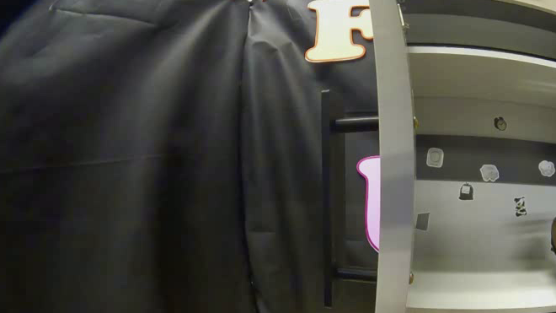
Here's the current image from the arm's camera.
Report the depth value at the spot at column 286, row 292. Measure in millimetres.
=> It's roughly 647 mm from the lens.
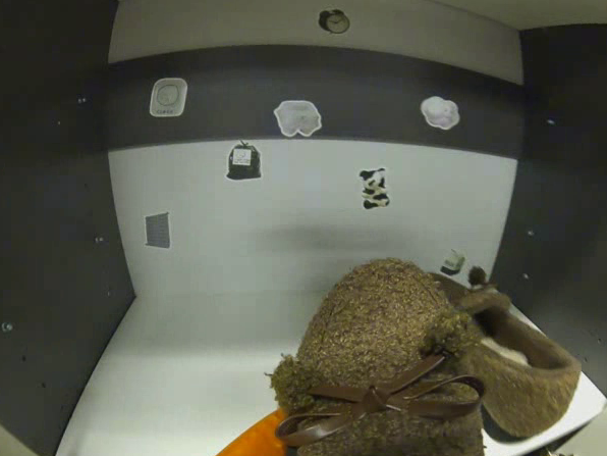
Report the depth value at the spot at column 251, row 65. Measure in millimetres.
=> It's roughly 280 mm from the lens.
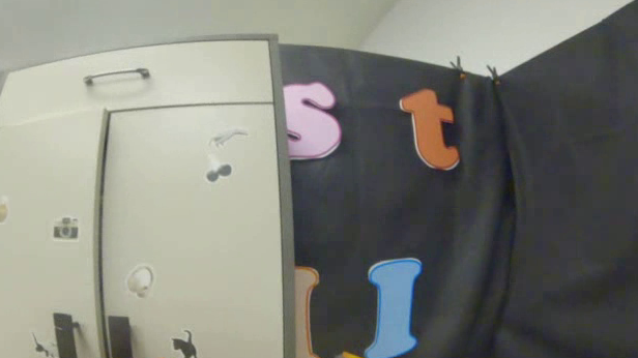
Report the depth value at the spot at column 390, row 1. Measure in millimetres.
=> It's roughly 2420 mm from the lens.
